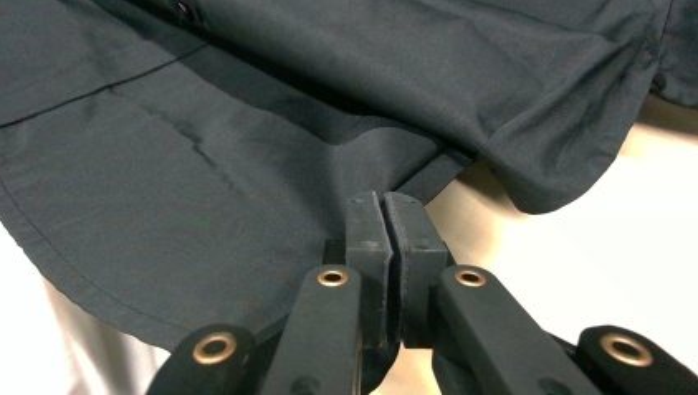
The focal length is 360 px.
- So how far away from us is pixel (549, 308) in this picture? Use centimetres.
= 15.0
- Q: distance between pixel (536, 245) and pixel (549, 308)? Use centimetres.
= 2.7
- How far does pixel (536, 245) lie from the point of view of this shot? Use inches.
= 6.3
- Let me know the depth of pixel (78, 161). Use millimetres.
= 172
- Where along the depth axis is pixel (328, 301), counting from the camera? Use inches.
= 2.5
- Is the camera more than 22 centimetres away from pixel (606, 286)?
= Nope.
